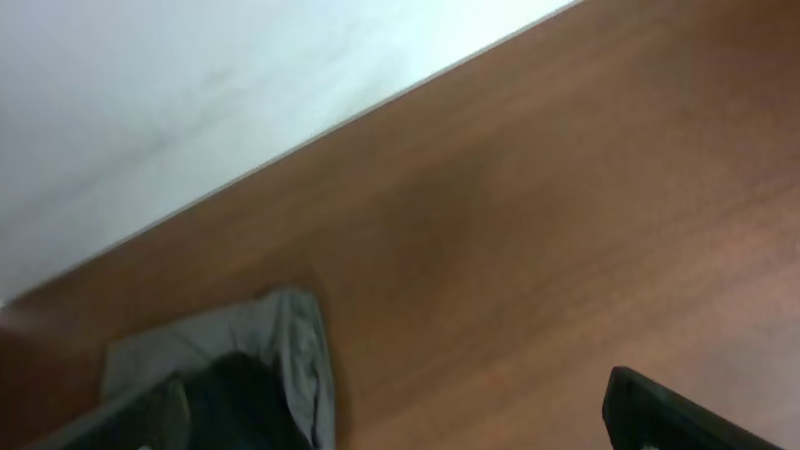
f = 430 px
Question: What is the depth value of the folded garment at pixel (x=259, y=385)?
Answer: 0.466 meters

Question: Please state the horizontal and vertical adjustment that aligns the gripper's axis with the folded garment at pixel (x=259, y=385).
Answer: 0.153 meters to the left and 0.275 meters down

